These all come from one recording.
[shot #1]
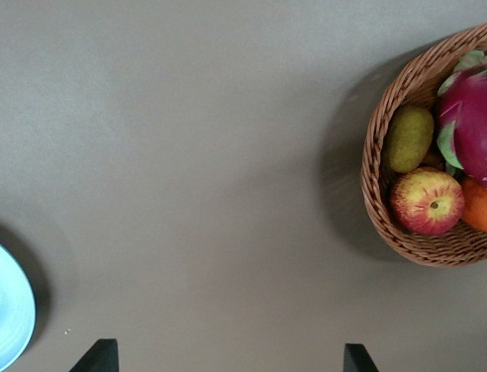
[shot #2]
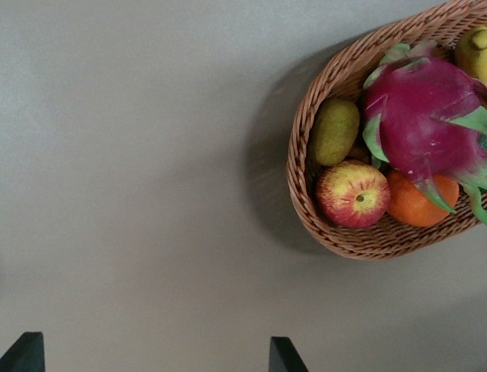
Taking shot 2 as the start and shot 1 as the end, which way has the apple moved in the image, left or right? right
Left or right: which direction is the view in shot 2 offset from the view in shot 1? right
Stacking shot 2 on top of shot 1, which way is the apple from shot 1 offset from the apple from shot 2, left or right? right
